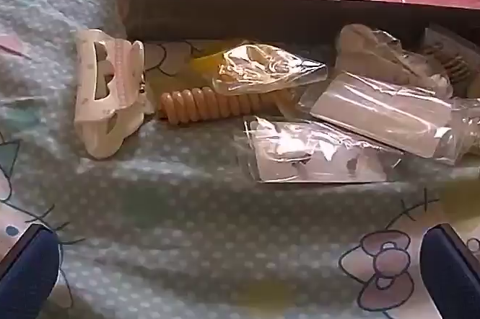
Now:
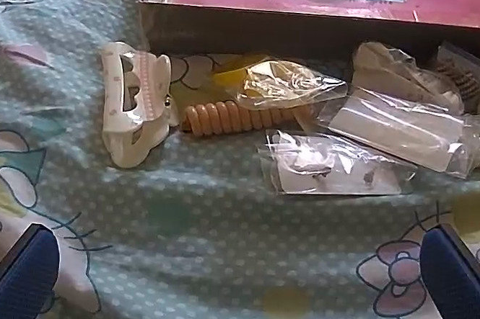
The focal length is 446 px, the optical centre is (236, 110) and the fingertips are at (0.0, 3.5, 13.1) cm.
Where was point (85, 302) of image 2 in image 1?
[58, 298]
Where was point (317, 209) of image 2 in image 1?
[298, 199]
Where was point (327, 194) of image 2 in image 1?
[308, 183]
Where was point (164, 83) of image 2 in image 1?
[138, 70]
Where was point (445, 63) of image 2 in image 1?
[433, 46]
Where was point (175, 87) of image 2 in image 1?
[151, 74]
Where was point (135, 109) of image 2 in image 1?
[108, 97]
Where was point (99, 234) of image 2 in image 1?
[73, 227]
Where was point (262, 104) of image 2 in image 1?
[238, 89]
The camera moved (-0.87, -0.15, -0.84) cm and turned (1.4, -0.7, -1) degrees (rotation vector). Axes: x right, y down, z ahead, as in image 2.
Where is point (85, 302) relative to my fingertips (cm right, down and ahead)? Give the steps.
In image 1: (58, 298)
Lens distortion: too large to triangulate
Depth by eye ~ 17.1 cm
Right of the camera ~ -6.5 cm
Down from the camera ~ 8.3 cm
Offset = (right, down, depth) - fingertips = (-6.5, 8.3, 17.1) - (0.0, 3.5, 13.1) = (-6.5, 4.8, 4.0) cm
If I closed now, would that point be between the fingertips? no
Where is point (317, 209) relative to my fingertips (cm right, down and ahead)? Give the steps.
In image 1: (298, 199)
Lens distortion: too large to triangulate
Depth by eye ~ 20.3 cm
Right of the camera ~ 3.8 cm
Down from the camera ~ 4.7 cm
Offset = (right, down, depth) - fingertips = (3.8, 4.7, 20.3) - (0.0, 3.5, 13.1) = (3.8, 1.2, 7.2) cm
If I closed now, would that point be between the fingertips? no
